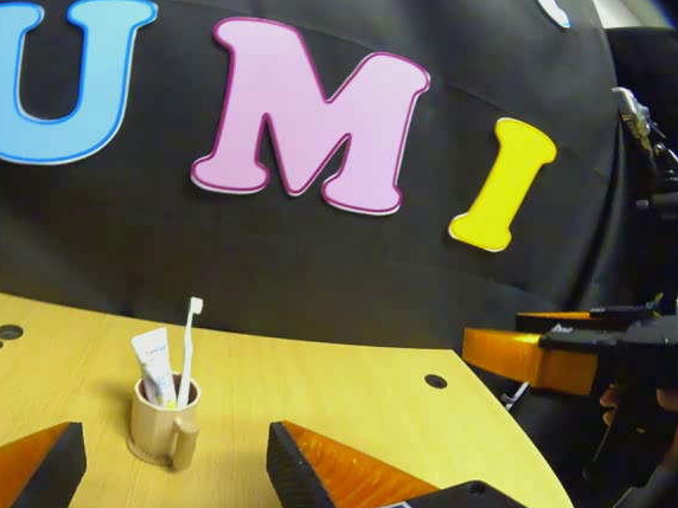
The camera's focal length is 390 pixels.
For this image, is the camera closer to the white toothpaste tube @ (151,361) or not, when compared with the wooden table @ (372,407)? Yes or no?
yes

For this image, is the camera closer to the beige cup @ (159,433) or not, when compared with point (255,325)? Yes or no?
yes

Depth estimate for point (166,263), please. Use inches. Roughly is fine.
I'd say 23 in.

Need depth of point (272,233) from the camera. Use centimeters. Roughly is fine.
I'd say 62 cm.

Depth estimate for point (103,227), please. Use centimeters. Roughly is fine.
About 52 cm.

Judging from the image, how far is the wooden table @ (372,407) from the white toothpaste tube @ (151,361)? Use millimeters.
Approximately 395 mm.

